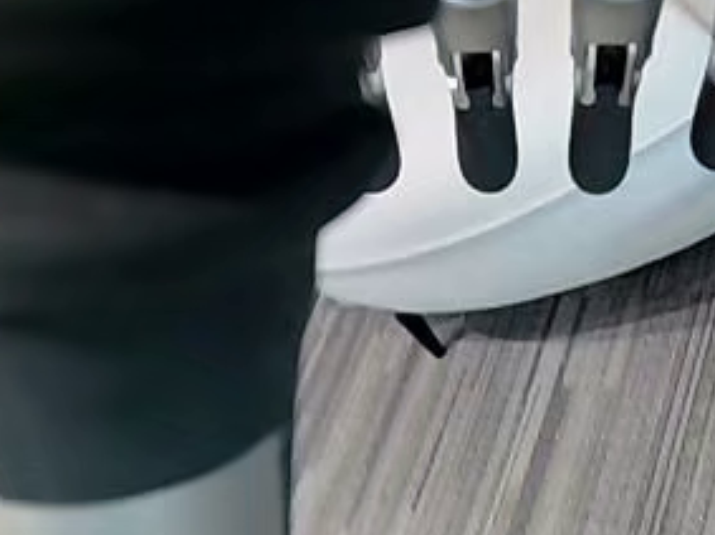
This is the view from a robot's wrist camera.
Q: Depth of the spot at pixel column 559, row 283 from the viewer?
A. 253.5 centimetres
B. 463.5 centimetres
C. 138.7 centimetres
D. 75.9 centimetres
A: D
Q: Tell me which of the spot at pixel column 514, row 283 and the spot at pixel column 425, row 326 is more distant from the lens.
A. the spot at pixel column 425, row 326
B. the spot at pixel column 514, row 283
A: A
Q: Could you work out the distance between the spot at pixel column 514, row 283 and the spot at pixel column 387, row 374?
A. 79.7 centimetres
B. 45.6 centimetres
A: B
